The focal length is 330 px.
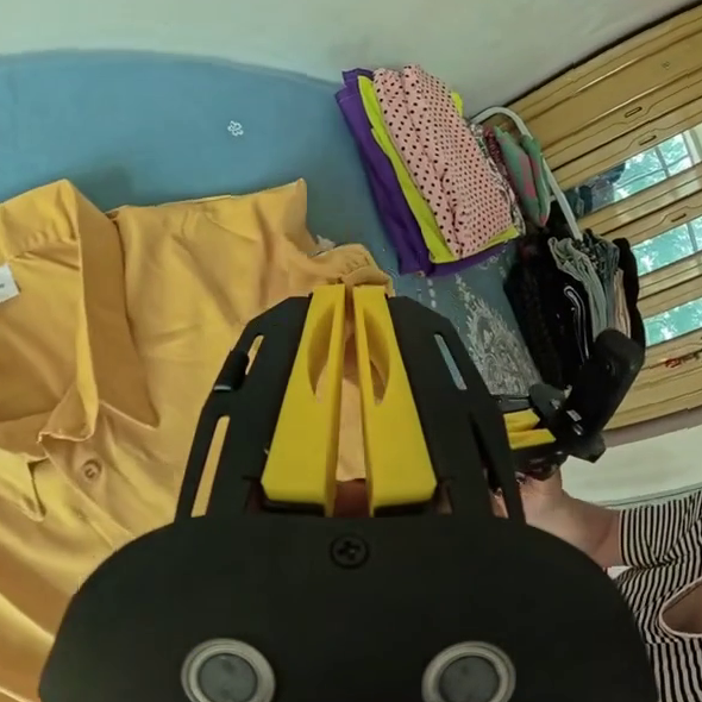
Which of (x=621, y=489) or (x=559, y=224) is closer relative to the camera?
(x=559, y=224)

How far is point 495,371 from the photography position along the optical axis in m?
0.686

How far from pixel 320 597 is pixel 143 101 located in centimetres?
42.4

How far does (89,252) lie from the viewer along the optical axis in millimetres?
180

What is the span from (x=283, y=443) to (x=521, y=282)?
94.7cm

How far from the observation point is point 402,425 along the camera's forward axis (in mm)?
77

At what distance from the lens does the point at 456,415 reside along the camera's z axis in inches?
3.10

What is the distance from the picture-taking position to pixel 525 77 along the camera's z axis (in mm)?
898

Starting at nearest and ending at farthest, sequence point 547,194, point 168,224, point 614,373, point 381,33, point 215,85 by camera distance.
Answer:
point 614,373 → point 168,224 → point 215,85 → point 381,33 → point 547,194

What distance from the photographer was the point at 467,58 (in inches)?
25.42

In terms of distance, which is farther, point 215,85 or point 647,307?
point 647,307

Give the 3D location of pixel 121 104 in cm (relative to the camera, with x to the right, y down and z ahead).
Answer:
(-24.1, -24.4, 23.2)

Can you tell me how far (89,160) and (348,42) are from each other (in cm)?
49.5

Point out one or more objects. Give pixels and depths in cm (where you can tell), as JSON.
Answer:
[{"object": "blue patterned bedspread", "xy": [73, 124], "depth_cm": 19.6}, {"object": "yellow long-sleeve shirt", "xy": [46, 386]}]

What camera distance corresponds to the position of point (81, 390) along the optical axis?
0.616ft

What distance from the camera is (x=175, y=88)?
10.92 inches

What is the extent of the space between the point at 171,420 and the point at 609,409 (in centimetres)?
33.5

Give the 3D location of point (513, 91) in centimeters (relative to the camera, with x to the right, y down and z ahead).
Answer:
(68.4, -103.5, 99.8)
